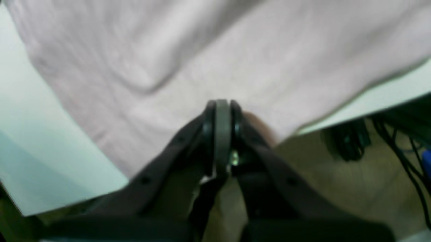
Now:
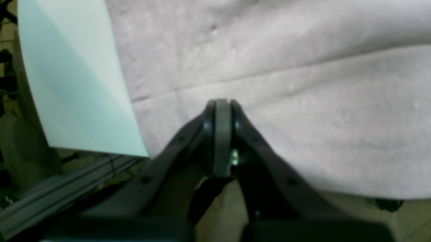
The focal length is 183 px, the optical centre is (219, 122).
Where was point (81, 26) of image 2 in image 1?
[7, 117]
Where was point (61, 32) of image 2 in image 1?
out of view
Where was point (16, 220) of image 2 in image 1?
out of view
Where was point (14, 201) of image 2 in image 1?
out of view
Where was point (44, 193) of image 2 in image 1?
out of view
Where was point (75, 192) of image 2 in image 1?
out of view
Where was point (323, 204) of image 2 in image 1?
on the gripper
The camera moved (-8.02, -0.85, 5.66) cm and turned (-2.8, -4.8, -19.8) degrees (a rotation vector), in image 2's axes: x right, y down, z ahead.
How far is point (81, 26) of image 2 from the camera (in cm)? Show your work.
Same point in image 1: (7, 117)
Lens distortion: too large to triangulate
Depth by eye: about 15.3 cm
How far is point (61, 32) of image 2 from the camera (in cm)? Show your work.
Same point in image 1: out of view, so can't triangulate
Depth by eye: about 16.7 cm
